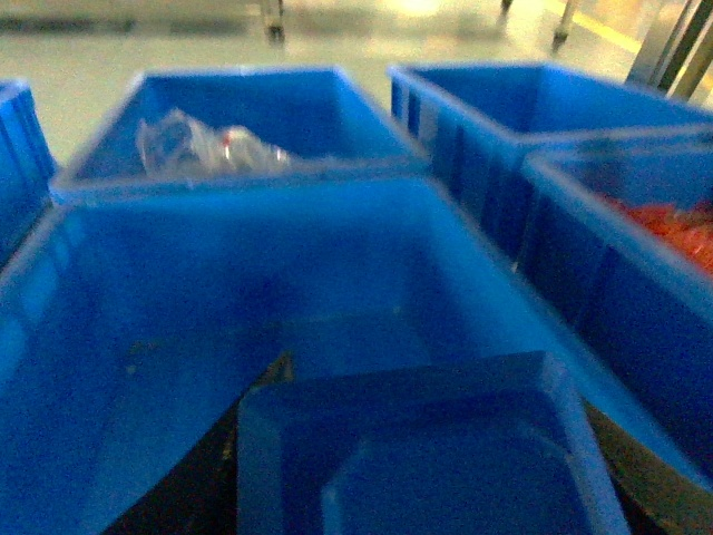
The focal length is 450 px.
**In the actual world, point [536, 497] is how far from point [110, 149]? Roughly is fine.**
582 mm

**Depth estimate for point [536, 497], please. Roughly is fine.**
59 mm

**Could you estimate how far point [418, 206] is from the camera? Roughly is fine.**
422 mm

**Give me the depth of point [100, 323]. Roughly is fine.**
386 mm

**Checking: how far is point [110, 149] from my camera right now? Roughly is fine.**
514 mm

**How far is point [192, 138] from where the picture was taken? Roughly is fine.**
597 mm

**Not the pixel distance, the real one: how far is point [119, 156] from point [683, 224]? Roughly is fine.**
643 mm

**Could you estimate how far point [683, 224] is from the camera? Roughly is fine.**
474 mm

